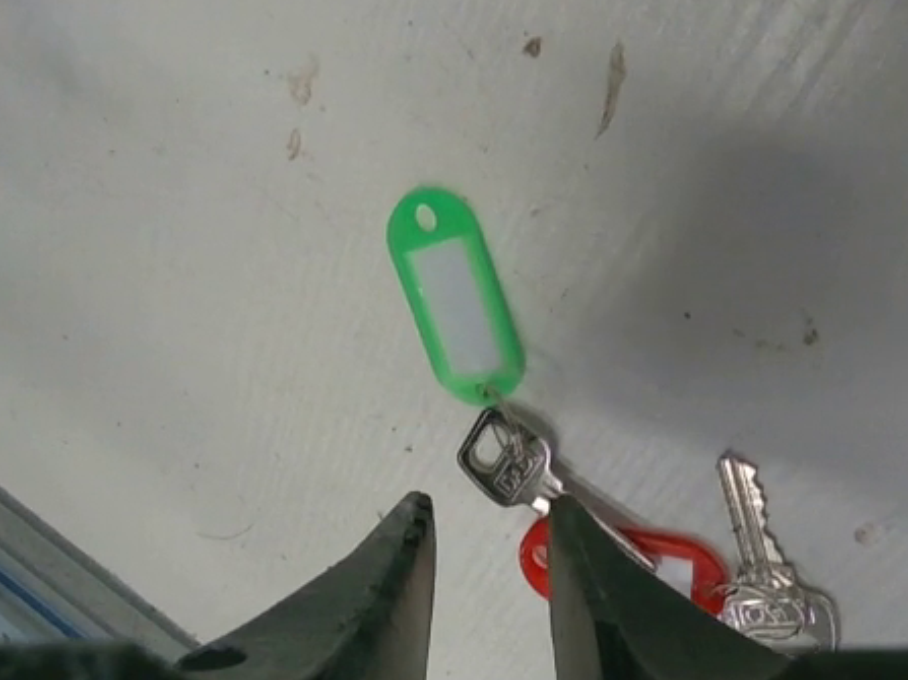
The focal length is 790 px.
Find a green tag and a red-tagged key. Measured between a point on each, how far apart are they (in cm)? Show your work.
Green tag: pixel (435, 236), depth ≈ 16.7 cm
Red-tagged key: pixel (687, 563), depth ≈ 17.4 cm
Difference in the image plane ≈ 8.9 cm
Depth difference = 17.4 - 16.7 = 0.7 cm
Straight-line distance = √(difference in the image plane² + depth difference²) = √(8.9² + 0.7²) = 8.9 cm
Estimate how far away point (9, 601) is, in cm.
34.2
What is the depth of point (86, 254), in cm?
21.9
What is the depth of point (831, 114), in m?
0.127
